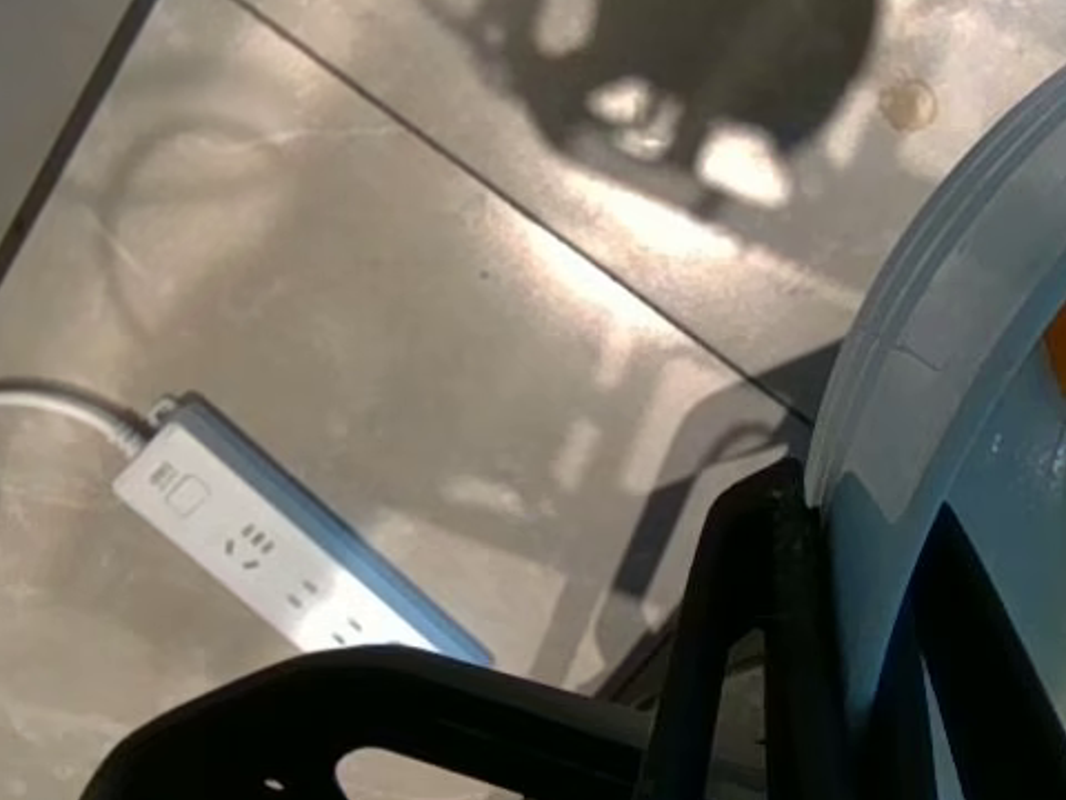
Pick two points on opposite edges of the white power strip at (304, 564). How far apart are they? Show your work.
True size ≈ 6.3 cm
Edges: (261, 614), (342, 520)
Size in pixels = √((342 − 261)² + (614 − 520)²) = 124 px
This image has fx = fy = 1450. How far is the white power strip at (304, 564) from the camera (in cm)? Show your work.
Depth = focal length × true size ÷ size in pixels = 1450 × 6.3 ÷ 124 = 73.7 cm
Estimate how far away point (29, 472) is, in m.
0.735
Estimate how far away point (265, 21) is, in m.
0.635
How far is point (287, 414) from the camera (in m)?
0.716
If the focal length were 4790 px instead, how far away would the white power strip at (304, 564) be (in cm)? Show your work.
Depth = focal length × true size ÷ size in pixels = 4790 × 6.3 ÷ 124 = 243.4 cm
